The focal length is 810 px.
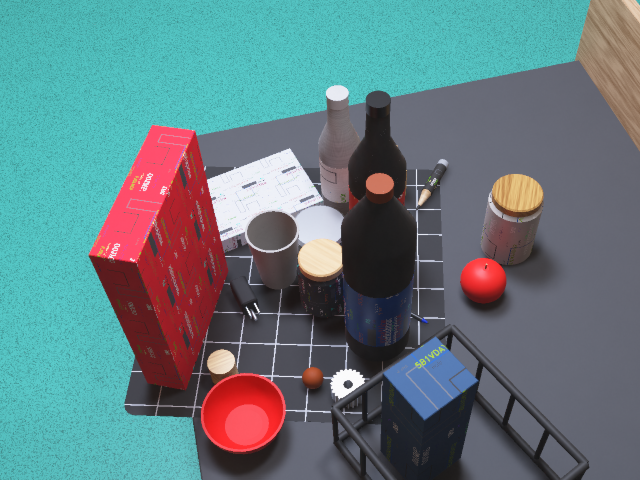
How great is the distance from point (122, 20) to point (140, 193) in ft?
6.395

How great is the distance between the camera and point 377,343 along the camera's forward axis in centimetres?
104.6

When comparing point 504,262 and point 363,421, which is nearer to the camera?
point 363,421

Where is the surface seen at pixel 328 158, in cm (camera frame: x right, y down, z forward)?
(1.2, -11.5, 113.4)

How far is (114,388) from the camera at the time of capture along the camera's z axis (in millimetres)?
1842

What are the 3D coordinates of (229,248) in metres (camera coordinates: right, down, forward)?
(-0.135, 0.013, 1.205)

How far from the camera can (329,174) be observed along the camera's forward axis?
116.1 cm

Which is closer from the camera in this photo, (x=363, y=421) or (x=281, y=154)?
(x=363, y=421)

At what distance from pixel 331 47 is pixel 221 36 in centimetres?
36.1

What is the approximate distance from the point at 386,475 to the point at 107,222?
0.411 m

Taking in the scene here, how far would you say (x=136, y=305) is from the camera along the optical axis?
3.002 ft

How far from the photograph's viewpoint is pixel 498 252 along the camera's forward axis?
114.8 centimetres

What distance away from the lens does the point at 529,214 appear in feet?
3.545

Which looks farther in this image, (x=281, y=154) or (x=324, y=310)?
(x=281, y=154)

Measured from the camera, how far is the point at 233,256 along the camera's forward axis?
3.947 feet

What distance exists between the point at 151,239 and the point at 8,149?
1.643 m

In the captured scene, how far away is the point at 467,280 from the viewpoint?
110.3 centimetres
